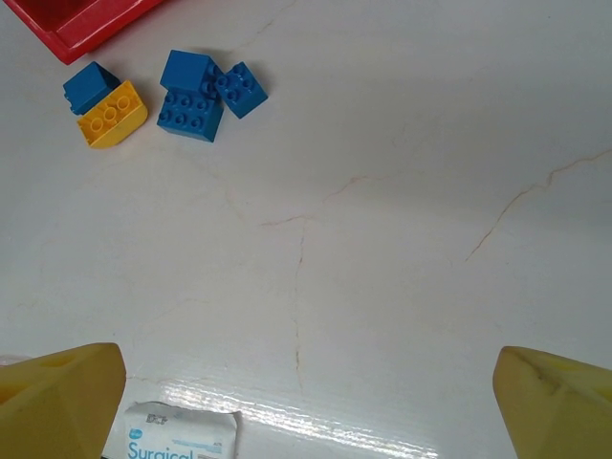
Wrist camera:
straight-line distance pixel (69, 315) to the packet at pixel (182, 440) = 16 centimetres
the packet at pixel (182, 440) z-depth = 29 centimetres
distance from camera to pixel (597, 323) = 25 centimetres
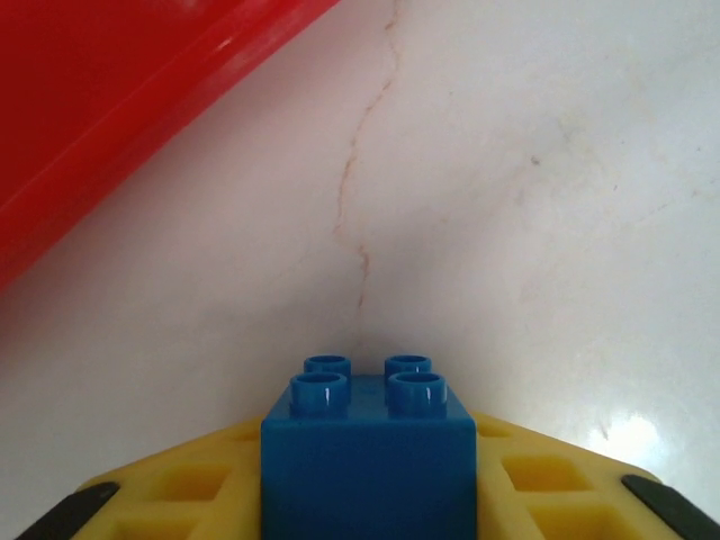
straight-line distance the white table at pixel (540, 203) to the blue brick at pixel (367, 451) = 6 centimetres
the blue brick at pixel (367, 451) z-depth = 7 centimetres
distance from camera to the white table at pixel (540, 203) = 10 centimetres
